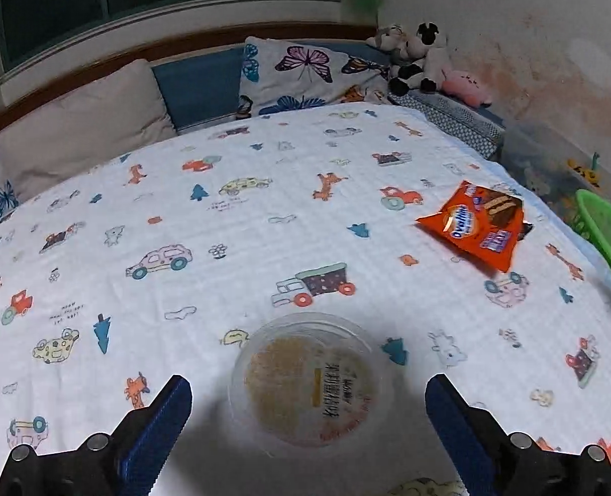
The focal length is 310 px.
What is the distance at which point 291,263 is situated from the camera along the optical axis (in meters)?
0.216

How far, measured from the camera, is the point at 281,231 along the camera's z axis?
9.47 inches

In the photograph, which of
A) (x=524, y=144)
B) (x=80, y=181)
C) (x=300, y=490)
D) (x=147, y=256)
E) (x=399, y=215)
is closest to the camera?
(x=300, y=490)

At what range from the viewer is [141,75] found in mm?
780

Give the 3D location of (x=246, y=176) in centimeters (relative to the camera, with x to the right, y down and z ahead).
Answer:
(-5.9, -7.3, 30.3)

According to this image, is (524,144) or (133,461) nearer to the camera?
(133,461)

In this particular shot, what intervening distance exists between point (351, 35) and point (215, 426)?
171.9cm

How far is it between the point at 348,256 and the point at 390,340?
0.071m

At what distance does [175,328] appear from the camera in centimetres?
17.6

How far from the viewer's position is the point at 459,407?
0.252 feet

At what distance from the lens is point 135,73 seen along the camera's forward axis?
0.763m

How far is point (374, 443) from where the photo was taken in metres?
0.128

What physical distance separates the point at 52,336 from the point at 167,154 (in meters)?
0.262

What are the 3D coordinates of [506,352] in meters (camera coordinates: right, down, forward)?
(0.132, 0.063, 0.163)

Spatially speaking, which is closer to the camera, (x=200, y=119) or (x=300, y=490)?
(x=300, y=490)

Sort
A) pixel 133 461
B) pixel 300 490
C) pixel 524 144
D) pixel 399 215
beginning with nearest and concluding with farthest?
pixel 133 461 < pixel 300 490 < pixel 399 215 < pixel 524 144

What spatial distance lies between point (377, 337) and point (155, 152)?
1.171ft

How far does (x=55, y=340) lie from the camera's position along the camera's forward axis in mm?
165

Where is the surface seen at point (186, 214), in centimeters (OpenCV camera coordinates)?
(-10.5, -3.2, 26.0)

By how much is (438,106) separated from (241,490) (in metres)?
1.269

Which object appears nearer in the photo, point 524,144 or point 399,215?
point 399,215

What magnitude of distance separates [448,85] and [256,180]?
1.107 m

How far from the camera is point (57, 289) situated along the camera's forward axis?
0.199 metres
